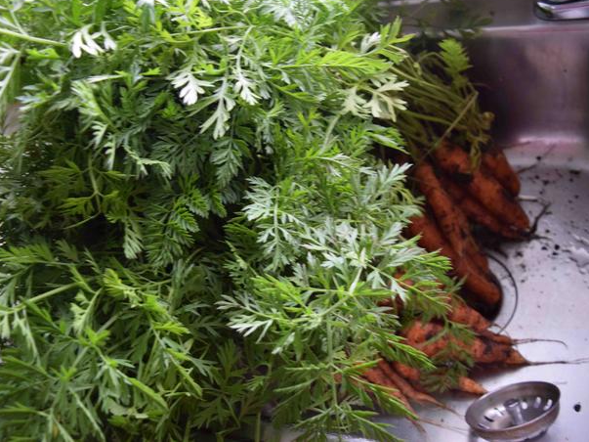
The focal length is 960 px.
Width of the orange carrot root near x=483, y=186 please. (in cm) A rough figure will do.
3 cm.
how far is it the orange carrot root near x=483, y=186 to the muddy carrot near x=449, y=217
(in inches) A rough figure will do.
2 in.
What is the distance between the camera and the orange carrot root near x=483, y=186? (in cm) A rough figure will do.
96 cm.
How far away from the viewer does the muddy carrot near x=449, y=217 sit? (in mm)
930 mm.
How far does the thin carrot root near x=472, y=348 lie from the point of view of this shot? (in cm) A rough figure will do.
88 cm.
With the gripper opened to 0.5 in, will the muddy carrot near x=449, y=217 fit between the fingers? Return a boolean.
False
